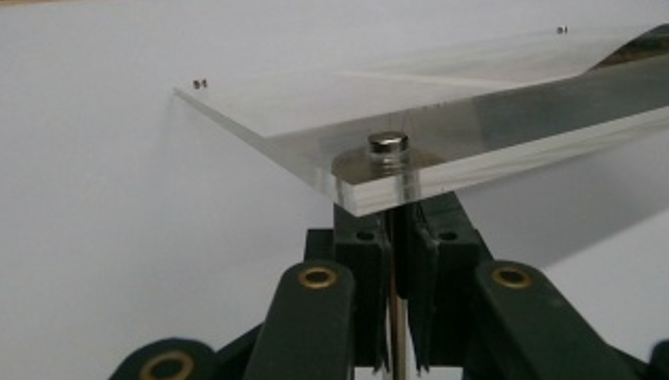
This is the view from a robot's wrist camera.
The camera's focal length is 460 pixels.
I'm trying to figure out if the spot at pixel [453, 313] or the spot at pixel [69, 185] is closer to the camera. Which?
Answer:
The spot at pixel [453, 313].
Estimate the distance from the camera to the spot at pixel [202, 223]. No need to be exact.
Answer:
214 mm.
Is the spot at pixel [576, 202] farther from the camera than the spot at pixel [578, 359], or is it the other way around?
Answer:
The spot at pixel [576, 202].
Guess how far the spot at pixel [175, 289] is from the lens. No need to be exact.
Answer:
188 mm.
What's the distance from my viewpoint to the spot at pixel [381, 245]? No need to be exact.
Answer:
82 mm.
How far is it from the spot at pixel [576, 202] over to the spot at pixel [381, 245]? No need to be exact.
Answer:
207 mm.
